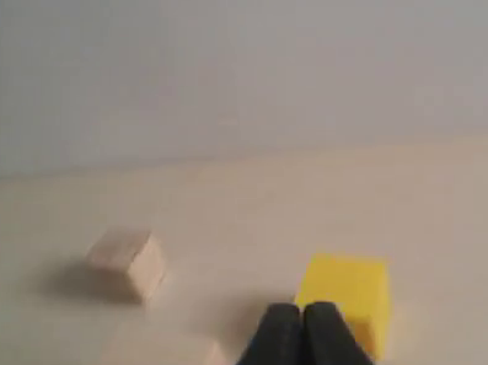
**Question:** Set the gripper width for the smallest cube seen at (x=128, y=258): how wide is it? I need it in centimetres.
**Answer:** 6.6

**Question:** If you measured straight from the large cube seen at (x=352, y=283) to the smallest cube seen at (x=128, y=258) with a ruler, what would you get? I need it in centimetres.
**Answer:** 20.7

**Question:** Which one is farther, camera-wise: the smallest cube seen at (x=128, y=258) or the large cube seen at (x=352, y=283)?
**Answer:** smallest cube

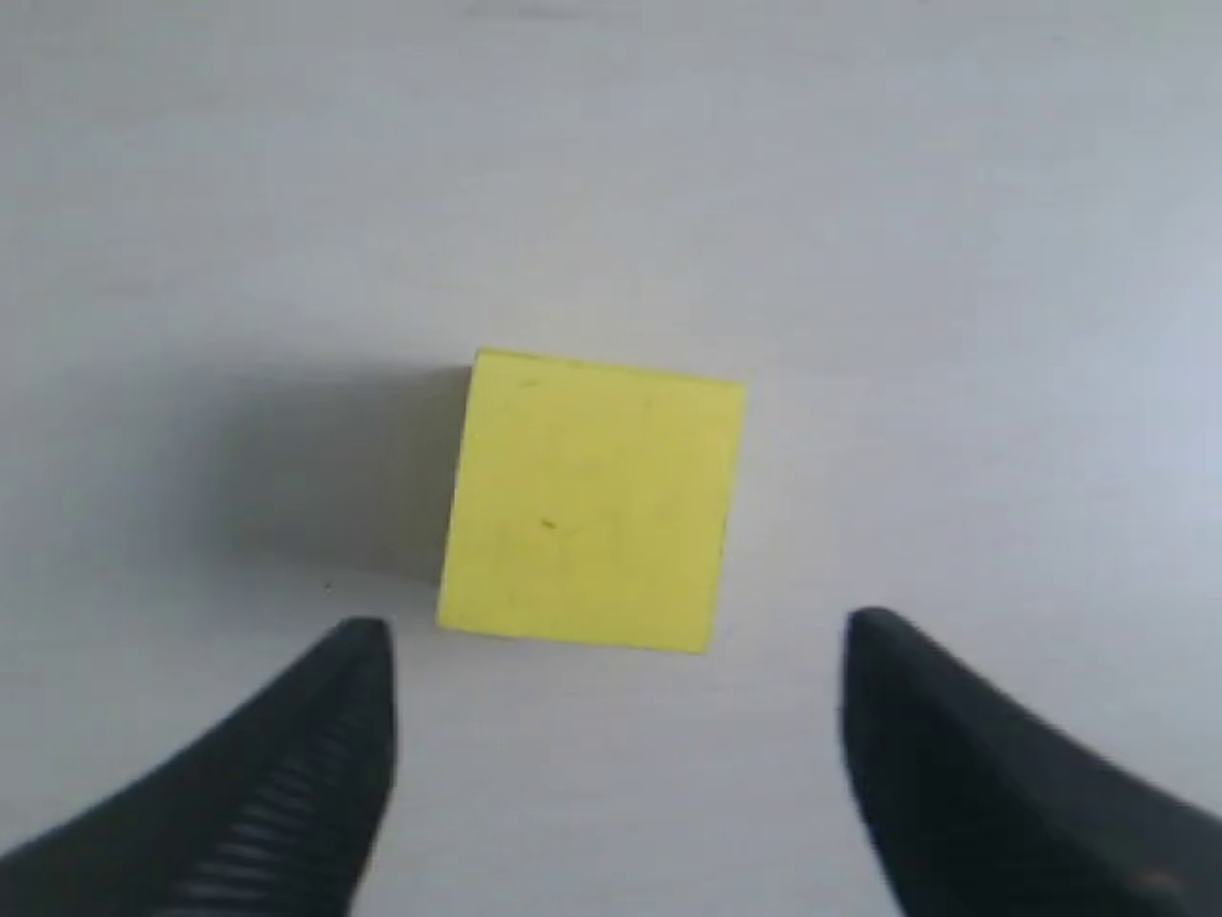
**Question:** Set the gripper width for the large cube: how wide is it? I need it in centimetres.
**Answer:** 5.9

